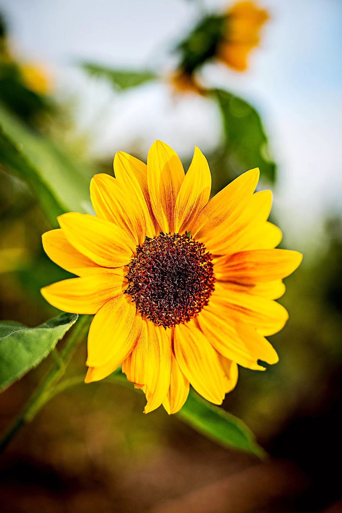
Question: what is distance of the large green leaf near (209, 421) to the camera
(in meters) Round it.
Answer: 0.24

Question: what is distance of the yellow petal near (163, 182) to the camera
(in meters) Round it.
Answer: 0.20

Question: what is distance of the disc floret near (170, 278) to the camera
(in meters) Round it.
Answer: 0.22

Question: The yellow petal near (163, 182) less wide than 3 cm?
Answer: Yes

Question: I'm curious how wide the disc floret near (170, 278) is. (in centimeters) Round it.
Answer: 4

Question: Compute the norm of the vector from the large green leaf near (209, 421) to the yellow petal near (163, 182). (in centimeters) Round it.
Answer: 12

